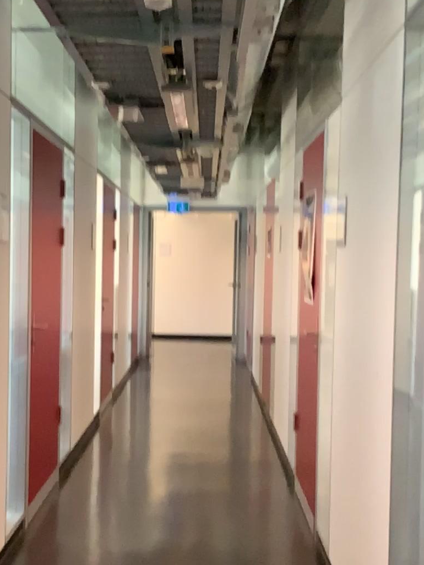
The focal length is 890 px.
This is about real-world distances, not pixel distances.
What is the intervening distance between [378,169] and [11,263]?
1.90m

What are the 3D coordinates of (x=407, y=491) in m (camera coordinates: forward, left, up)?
(2.48, -0.54, -0.58)

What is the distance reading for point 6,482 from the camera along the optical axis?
423cm

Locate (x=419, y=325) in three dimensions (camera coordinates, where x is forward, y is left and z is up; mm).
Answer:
(2470, -565, -119)

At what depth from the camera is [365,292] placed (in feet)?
11.6

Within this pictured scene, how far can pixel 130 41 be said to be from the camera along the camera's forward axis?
403 centimetres

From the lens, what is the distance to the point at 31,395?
4605 mm

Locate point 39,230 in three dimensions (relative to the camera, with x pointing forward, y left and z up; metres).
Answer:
(4.70, 0.92, 0.28)

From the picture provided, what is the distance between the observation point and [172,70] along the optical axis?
4.34 metres

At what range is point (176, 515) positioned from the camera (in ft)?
16.0

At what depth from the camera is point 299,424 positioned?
15.8 ft

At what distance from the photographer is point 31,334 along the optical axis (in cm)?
459

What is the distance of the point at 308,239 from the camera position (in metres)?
4.75
